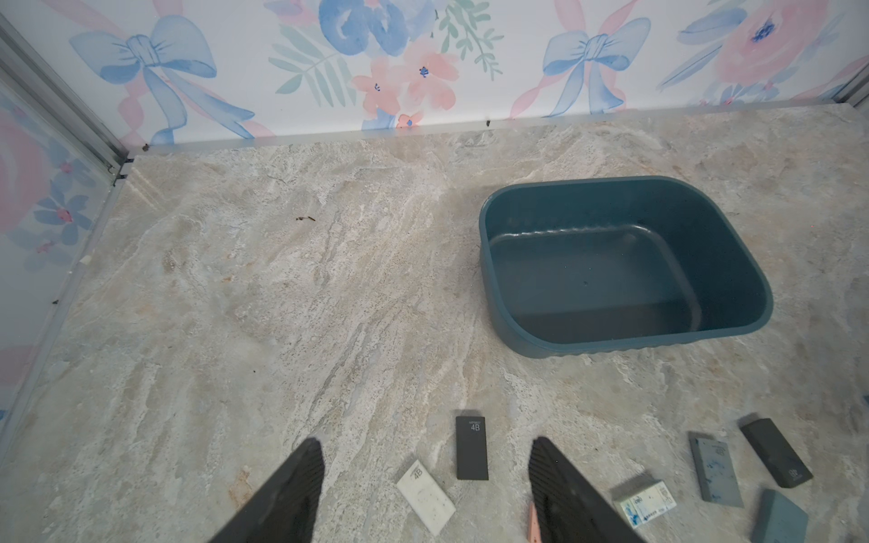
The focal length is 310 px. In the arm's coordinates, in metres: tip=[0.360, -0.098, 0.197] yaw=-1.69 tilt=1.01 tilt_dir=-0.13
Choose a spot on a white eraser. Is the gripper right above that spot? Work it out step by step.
White eraser: at (426, 494)
Going straight down, the gripper lands at: (424, 462)
Gap right in the picture ≈ 0.002 m
Gap up in the picture ≈ -0.021 m
Picture right, in the arm's axes = (cos(yaw), sin(yaw)) = (cos(-1.69), sin(-1.69)) = (-0.119, -0.993)
Picture up, in the arm's axes = (-sin(yaw), cos(yaw)) = (0.993, -0.119)
Move = gap right × picture right + gap up × picture up = 0.002 × (-0.119, -0.993) + (-0.021) × (0.993, -0.119) = (-0.021, 0.001) m
Goal = tip + move = (0.360, -0.098) + (-0.021, 0.001) = (0.339, -0.097) m
Length of the move = √((-0.021)² + 0.001²) = 0.021 m
Lined up (within 0.02 m)? 0.021 ≥ 0.02, so no
